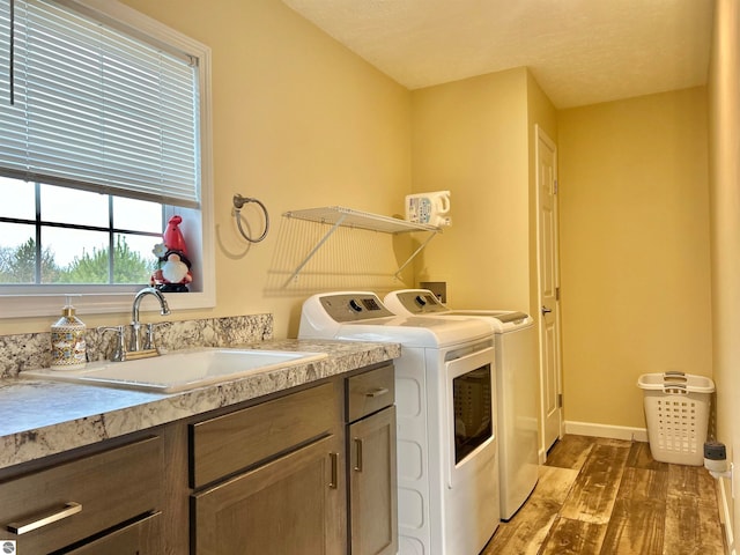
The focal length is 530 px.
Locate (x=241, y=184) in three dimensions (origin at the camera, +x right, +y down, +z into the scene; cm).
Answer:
(-50, -36, 206)

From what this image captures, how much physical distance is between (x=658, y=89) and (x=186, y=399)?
3.62 metres

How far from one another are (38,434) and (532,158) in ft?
9.49

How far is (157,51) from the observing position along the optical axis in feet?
5.80

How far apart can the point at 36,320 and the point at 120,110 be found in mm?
695

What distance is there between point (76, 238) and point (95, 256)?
8 cm

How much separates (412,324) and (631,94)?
2.56 metres

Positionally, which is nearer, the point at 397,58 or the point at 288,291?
the point at 288,291

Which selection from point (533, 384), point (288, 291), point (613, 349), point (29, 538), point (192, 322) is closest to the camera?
point (29, 538)

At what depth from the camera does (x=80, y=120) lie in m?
1.54

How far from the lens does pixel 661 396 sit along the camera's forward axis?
3203 mm

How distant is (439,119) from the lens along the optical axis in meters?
3.33

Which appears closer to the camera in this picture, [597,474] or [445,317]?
[445,317]

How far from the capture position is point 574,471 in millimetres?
3037

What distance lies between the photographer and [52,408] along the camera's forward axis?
0.95 meters

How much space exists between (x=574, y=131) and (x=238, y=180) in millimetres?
2740

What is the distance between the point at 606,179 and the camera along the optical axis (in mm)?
3713

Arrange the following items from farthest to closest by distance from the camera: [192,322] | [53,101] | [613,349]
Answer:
[613,349], [192,322], [53,101]

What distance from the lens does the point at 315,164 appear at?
8.16ft

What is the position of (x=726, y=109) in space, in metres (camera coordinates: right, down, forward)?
(1.33, -0.63, 1.97)

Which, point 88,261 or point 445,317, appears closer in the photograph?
point 88,261

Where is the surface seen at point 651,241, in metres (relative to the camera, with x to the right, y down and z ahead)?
(1.91, -0.25, 3.58)

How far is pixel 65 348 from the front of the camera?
138 cm
